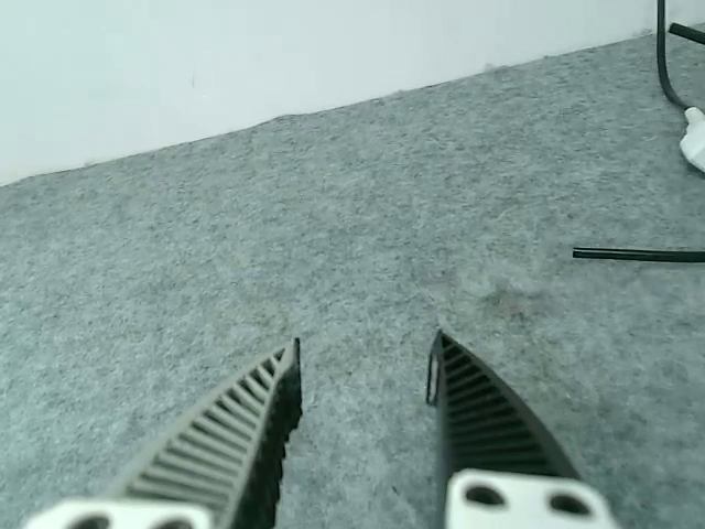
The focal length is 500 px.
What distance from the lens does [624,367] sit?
8.50 inches

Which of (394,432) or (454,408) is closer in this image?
(454,408)

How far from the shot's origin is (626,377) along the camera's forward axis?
21.3cm

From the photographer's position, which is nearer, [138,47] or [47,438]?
[47,438]

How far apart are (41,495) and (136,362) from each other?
77mm

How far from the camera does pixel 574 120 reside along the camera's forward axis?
350 mm

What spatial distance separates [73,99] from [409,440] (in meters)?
0.412

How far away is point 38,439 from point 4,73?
0.324 m

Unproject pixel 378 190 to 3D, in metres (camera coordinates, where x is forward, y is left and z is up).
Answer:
(0.347, -0.020, 0.052)

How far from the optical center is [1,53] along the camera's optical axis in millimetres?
407

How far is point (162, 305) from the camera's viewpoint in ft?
1.030

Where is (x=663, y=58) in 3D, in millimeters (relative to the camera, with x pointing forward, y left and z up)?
(377, -238, 157)

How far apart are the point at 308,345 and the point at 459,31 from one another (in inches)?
11.67

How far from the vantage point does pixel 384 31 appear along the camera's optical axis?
40.7cm

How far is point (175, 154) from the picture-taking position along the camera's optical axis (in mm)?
454

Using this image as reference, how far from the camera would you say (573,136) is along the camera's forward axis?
0.339 m

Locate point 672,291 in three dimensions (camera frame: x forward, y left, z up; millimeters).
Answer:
(237, -153, -13)

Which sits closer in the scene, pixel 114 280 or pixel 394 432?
pixel 394 432

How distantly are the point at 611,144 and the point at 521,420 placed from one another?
0.286 m

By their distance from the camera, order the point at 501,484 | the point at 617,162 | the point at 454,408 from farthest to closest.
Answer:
the point at 617,162 > the point at 454,408 > the point at 501,484

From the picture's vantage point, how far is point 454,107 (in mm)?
401

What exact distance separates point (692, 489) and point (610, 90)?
0.289 meters

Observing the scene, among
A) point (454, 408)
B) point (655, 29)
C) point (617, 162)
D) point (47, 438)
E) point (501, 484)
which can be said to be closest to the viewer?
point (501, 484)
